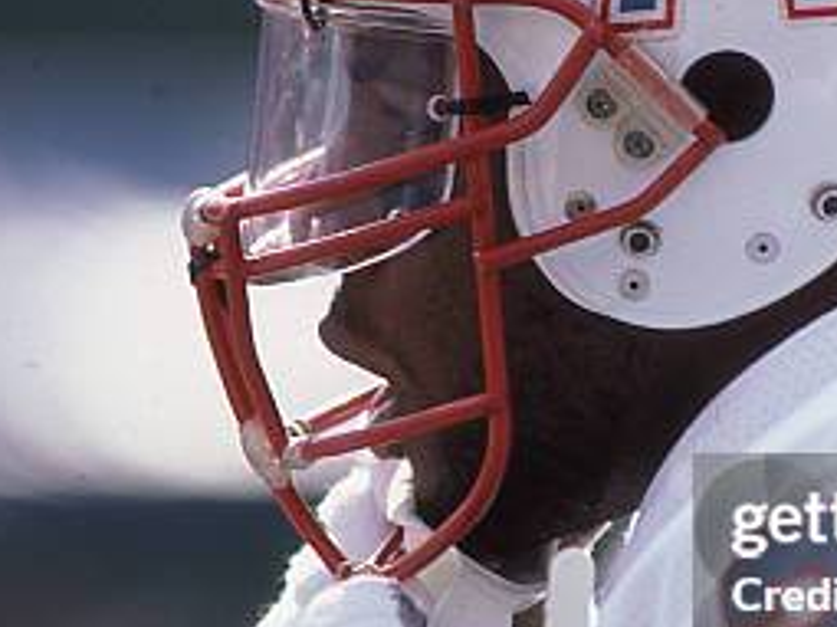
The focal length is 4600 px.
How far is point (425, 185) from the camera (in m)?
1.50
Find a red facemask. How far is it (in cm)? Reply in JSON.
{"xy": [388, 192], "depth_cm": 150.0}
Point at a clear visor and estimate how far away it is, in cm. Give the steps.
Location: (343, 119)
Edges: (293, 277), (379, 11)
Span in the image = √((379 − 293)² + (277 − 11)²) = 280 px
Real span ≈ 9.3 cm
Depth = focal length × real span / span in the image = 4600 × 9.3 / 280 = 152.8 cm
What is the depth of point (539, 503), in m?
1.50
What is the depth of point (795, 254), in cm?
146.4
